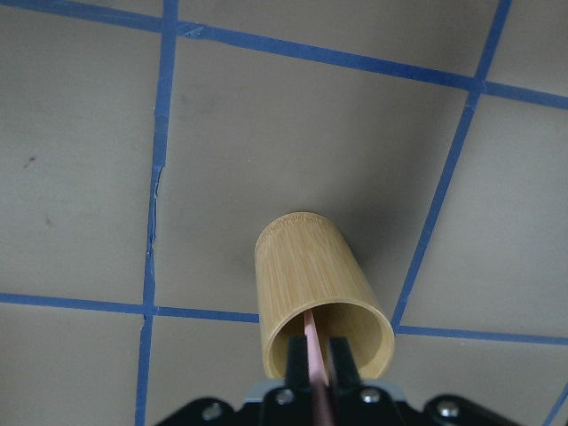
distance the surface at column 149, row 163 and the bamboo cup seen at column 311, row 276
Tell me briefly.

Approximately 158 millimeters.

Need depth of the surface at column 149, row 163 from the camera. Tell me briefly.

Its depth is about 322 millimeters.

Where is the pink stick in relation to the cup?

Partly inside the cup

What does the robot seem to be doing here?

Putting a stick into or taking it out of a cup

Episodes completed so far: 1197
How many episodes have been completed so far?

1197 episodes have been completed so far.

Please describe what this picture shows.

A dark gripper is at the bottom edge near a tan cup with a pink stick reaching into it, on a grey surface marked with a grid of blue lines.

